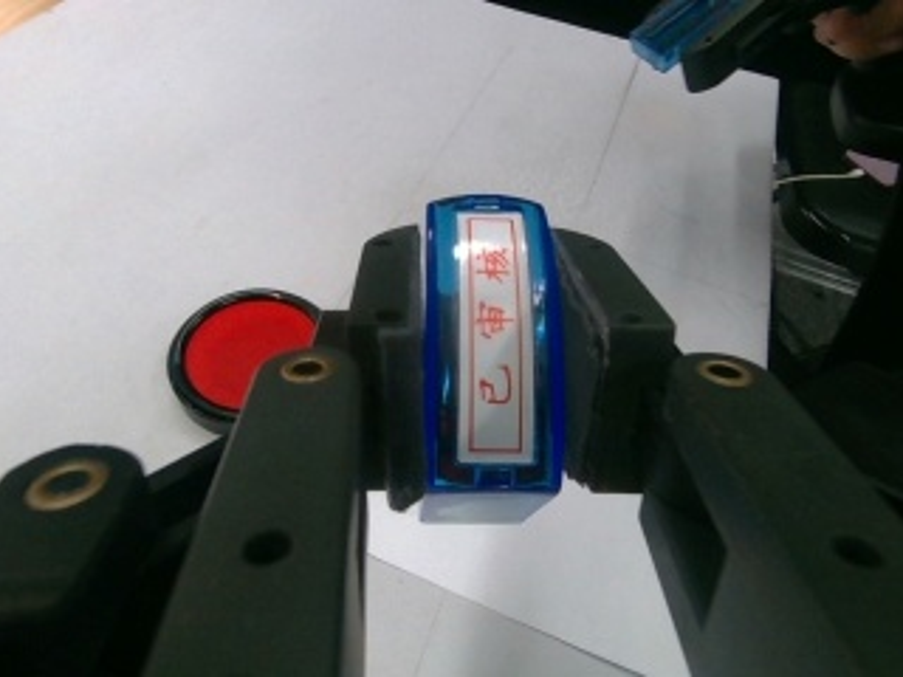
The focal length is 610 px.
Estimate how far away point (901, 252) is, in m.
0.380
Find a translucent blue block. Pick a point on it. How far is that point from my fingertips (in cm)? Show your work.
Where the fingertips would meet: at (467, 312), depth ≈ 10.8 cm
Translucent blue block: at (492, 280), depth ≈ 8.9 cm
Ahead = object depth - fingertip depth = 8.9 - 10.8 = -1.9 cm
Right of the fingertips ≈ 0.3 cm
Down from the fingertips ≈ -0.4 cm
Distance = √(ahead² + right² + down²) = √((-1.9)² + 0.3² + (-0.4)²) = 2.0 cm
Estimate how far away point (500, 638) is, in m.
0.207
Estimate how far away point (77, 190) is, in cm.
31.6
